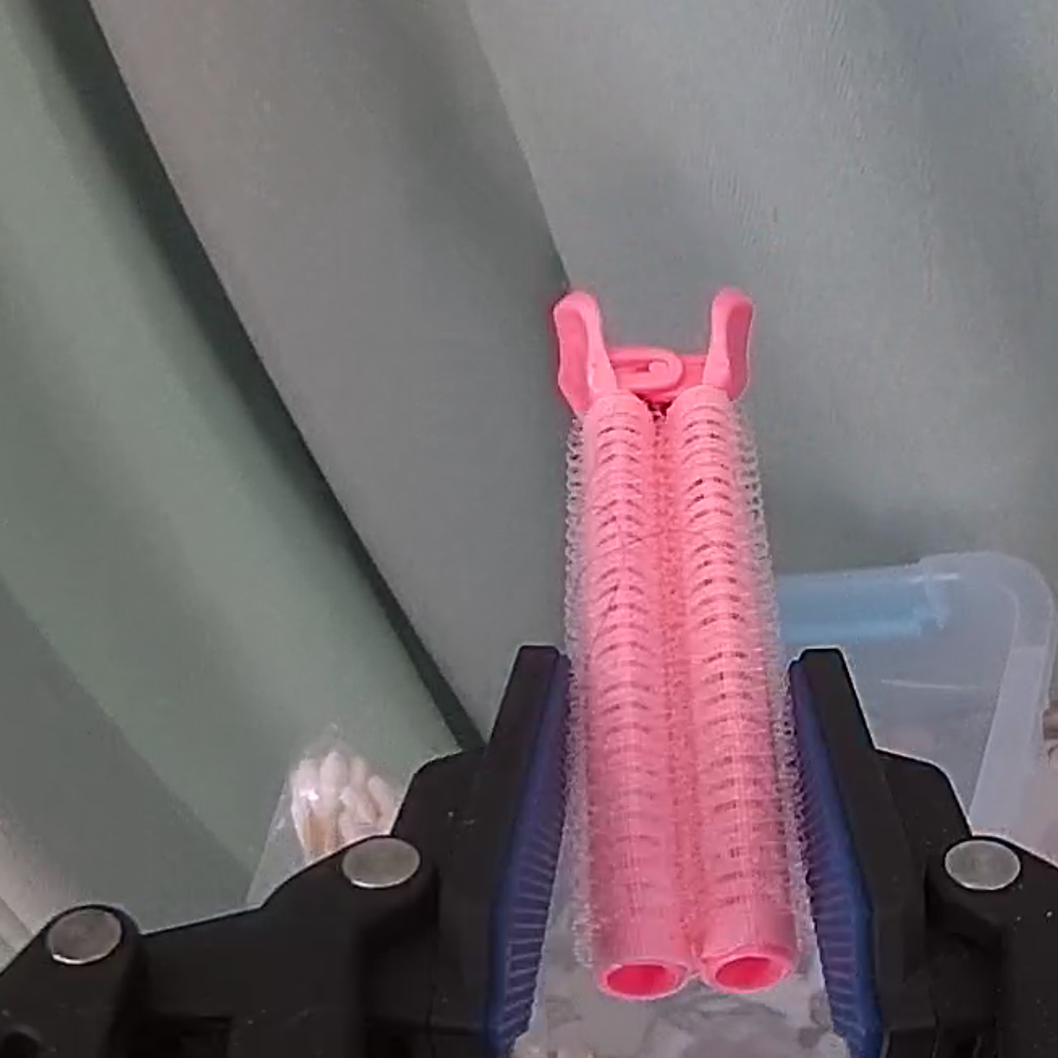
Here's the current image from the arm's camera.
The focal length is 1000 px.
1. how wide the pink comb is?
0.025 m
